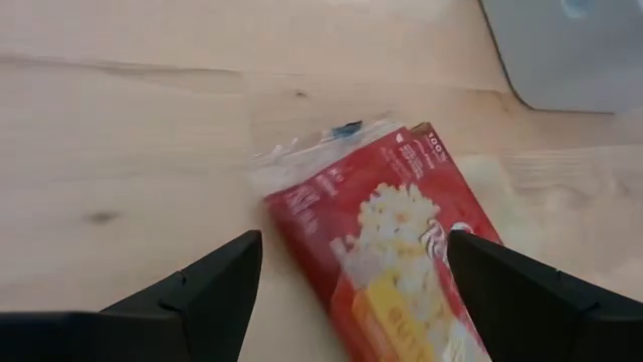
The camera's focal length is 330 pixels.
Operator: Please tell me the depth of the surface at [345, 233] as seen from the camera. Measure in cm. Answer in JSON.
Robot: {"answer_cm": 13.3}
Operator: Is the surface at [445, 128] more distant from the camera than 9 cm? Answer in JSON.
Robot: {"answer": true}
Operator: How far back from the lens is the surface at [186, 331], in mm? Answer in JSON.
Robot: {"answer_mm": 61}
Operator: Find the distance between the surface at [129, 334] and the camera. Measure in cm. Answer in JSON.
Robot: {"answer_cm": 4.6}
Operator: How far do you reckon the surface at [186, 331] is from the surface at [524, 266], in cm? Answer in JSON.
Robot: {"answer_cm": 7.6}
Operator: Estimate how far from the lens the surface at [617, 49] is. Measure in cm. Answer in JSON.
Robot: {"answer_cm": 19.0}
